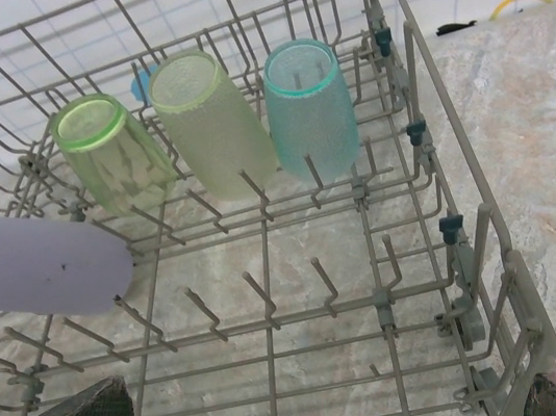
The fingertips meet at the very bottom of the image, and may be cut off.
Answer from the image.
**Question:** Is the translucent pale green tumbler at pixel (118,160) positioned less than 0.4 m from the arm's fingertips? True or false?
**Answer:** True

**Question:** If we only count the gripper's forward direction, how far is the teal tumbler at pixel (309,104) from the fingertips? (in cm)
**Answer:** 23.3 cm

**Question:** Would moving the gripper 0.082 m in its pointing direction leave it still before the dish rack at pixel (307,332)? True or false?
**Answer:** True

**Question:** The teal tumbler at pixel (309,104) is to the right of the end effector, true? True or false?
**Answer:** False

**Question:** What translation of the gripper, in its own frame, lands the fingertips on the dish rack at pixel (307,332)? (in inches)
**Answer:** Left 0.6 in; down 5.4 in; forward 8.0 in

